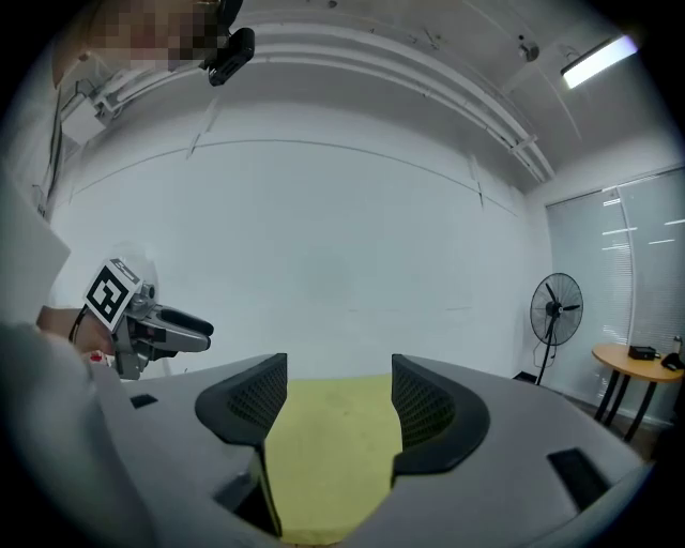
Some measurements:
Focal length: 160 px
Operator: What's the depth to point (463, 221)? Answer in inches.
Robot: 42.9 in.
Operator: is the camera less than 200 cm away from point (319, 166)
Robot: Yes.
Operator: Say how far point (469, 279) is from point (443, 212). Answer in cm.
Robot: 55.6 cm.
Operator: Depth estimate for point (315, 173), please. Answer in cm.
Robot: 88.3 cm.
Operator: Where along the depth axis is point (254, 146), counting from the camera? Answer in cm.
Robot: 81.4 cm.
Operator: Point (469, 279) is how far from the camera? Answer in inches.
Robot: 42.0 in.
